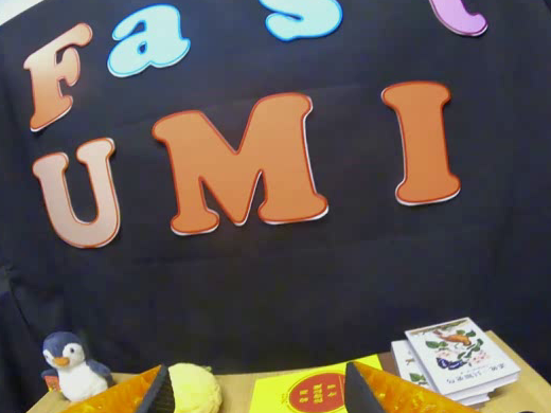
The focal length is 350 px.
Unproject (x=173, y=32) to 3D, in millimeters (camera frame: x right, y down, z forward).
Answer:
(-239, -493, 724)

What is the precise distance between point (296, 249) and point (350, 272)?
0.435 feet

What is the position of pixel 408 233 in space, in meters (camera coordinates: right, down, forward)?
(0.285, 0.062, 0.705)

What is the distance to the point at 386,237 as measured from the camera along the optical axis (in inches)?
28.07

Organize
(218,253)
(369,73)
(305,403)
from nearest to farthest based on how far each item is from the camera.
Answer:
(305,403) < (369,73) < (218,253)

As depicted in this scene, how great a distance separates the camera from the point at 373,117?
0.683 metres

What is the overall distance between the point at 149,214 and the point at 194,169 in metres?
0.169

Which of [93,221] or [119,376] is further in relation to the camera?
[93,221]

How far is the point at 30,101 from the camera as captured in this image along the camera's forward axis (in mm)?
817

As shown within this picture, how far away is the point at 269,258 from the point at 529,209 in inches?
24.59

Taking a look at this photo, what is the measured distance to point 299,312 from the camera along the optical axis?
0.762 m

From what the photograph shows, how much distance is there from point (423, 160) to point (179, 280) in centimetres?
63.9

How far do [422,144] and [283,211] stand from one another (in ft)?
1.112

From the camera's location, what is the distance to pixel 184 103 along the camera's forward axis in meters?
0.742

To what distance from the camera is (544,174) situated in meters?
0.633

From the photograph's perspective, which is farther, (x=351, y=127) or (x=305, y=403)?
(x=351, y=127)

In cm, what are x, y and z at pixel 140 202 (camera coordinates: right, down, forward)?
(-32.3, -1.4, 79.2)

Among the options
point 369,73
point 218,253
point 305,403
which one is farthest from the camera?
point 218,253

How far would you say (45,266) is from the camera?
2.908ft

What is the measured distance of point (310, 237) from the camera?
73.8 cm

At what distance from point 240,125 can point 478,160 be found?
20.66 inches

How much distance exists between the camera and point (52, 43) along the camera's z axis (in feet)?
2.571

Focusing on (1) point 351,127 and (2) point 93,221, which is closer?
(1) point 351,127
